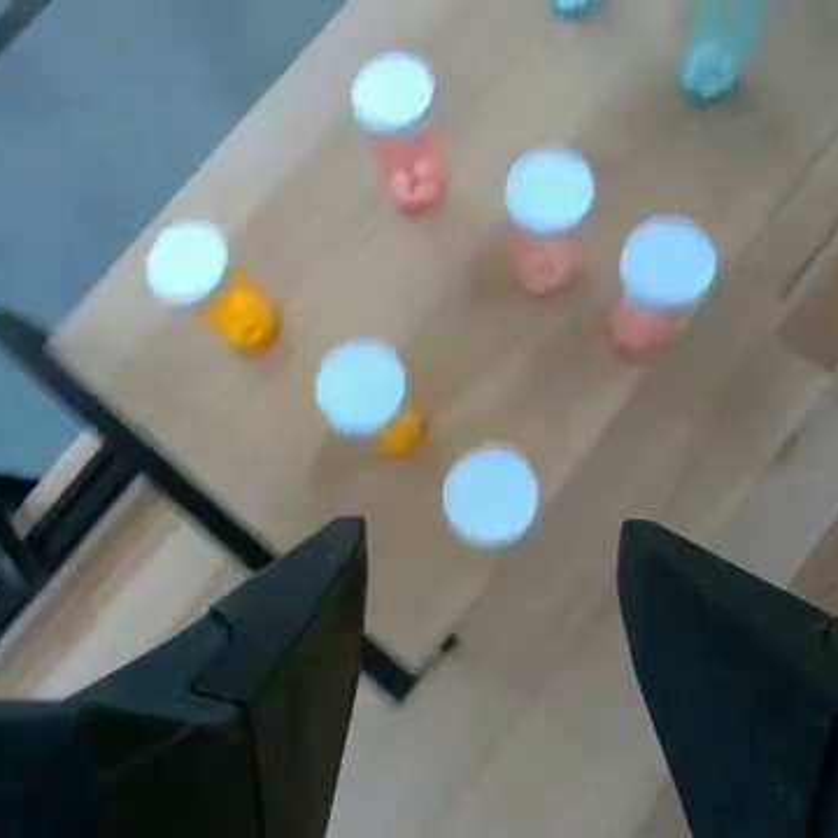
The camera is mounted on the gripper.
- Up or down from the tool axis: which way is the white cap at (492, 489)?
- Down.
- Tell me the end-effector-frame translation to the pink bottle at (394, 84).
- Left by 25 millimeters; up by 76 millimeters; forward by 168 millimeters.
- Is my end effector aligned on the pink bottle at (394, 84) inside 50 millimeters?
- No.
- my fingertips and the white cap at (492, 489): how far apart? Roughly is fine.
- Around 101 millimeters.
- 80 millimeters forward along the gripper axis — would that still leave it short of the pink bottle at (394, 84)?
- Yes.
